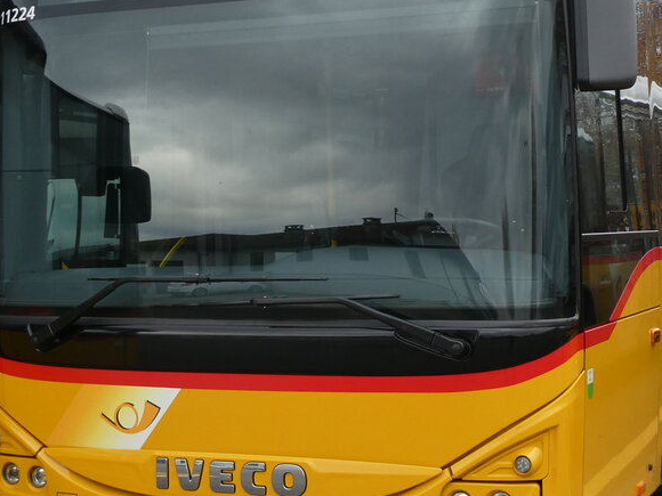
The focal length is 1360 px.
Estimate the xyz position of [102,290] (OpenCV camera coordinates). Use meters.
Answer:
(-0.93, 0.17, 5.53)

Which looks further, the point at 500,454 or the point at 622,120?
the point at 622,120

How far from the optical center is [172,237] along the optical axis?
5450 mm

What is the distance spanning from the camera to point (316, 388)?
5.20 metres

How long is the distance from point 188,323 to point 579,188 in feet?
5.31

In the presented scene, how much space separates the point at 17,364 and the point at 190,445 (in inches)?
34.9

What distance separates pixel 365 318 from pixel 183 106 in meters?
1.18

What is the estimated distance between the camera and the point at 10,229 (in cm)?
584

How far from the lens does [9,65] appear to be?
5954 mm

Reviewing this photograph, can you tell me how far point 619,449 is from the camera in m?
5.99

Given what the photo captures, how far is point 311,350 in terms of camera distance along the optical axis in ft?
17.0

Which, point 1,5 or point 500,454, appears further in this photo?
point 1,5

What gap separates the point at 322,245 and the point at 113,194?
94cm

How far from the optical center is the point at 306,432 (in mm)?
5253

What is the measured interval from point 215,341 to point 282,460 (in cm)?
53

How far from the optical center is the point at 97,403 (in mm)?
5571

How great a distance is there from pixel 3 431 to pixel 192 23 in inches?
75.8

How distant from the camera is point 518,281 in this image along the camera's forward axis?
5034 millimetres

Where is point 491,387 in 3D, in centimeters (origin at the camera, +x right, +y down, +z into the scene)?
(59, 51, 501)

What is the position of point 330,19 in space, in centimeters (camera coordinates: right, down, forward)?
(0, -90, 536)

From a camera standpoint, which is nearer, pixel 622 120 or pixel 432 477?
pixel 432 477
